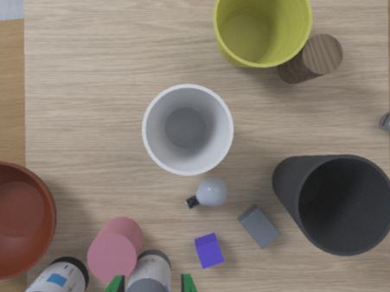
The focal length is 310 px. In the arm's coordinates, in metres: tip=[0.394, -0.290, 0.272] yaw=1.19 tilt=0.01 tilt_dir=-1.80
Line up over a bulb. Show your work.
Bulb: pixel (209, 194)
Spot straight below the gripper: (169, 184)
Gap right in the image ~ 0.043 m
Gap up in the image ~ -0.004 m
Image right, in the arm's axes = (cos(yaw), sin(yaw)) = (cos(1.19), sin(1.19)) = (0.372, 0.928)
Image up, in the arm's axes = (-sin(yaw), cos(yaw)) = (-0.928, 0.372)
Move = gap right * image right + gap up * image up = 0.043 * (0.372, 0.928) + (-0.004) * (-0.928, 0.372) = (0.020, 0.038) m
Target = tip + move = (0.394, -0.290) + (0.020, 0.038) = (0.414, -0.252) m
Length of the move = sqrt(0.020**2 + 0.038**2) = 0.043 m
Lined up before moving (within 0.02 m)? 0.043 >= 0.02, so no
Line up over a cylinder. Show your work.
Cylinder: pixel (115, 249)
Spot straight below the gripper: (169, 184)
Gap right in the image ~ -0.052 m
Gap up in the image ~ -0.052 m
Image right, in the arm's axes = (cos(yaw), sin(yaw)) = (cos(1.19), sin(1.19)) = (0.372, 0.928)
Image up, in the arm's axes = (-sin(yaw), cos(yaw)) = (-0.928, 0.372)
Move = gap right * image right + gap up * image up = -0.052 * (0.372, 0.928) + (-0.052) * (-0.928, 0.372) = (0.029, -0.068) m
Target = tip + move = (0.394, -0.290) + (0.029, -0.068) = (0.423, -0.358) m
Length of the move = sqrt(0.029**2 + (-0.068)**2) = 0.074 m
Lined up before moving (within 0.02 m)? 0.074 >= 0.02, so no
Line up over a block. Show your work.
Block: pixel (259, 227)
Spot straight below the gripper: (169, 184)
Gap right in the image ~ 0.098 m
Gap up in the image ~ -0.044 m
Image right, in the arm's axes = (cos(yaw), sin(yaw)) = (cos(1.19), sin(1.19)) = (0.372, 0.928)
Image up, in the arm's axes = (-sin(yaw), cos(yaw)) = (-0.928, 0.372)
Move = gap right * image right + gap up * image up = 0.098 * (0.372, 0.928) + (-0.044) * (-0.928, 0.372) = (0.077, 0.075) m
Target = tip + move = (0.394, -0.290) + (0.077, 0.075) = (0.471, -0.215) m
Length of the move = sqrt(0.077**2 + 0.075**2) = 0.107 m
Lined up before moving (within 0.02 m)? 0.107 >= 0.02, so no
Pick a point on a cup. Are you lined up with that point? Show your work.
Cup: pixel (187, 130)
Spot straight below the gripper: (169, 184)
Gap right in the image ~ 0.022 m
Gap up in the image ~ 0.064 m
Image right, in the arm's axes = (cos(yaw), sin(yaw)) = (cos(1.19), sin(1.19)) = (0.372, 0.928)
Image up, in the arm's axes = (-sin(yaw), cos(yaw)) = (-0.928, 0.372)
Move = gap right * image right + gap up * image up = 0.022 * (0.372, 0.928) + 0.064 * (-0.928, 0.372) = (-0.051, 0.044) m
Target = tip + move = (0.394, -0.290) + (-0.051, 0.044) = (0.343, -0.246) m
Length of the move = sqrt((-0.051)**2 + 0.044**2) = 0.067 m
Lined up (within 0.02 m)? 0.067 >= 0.02, so no
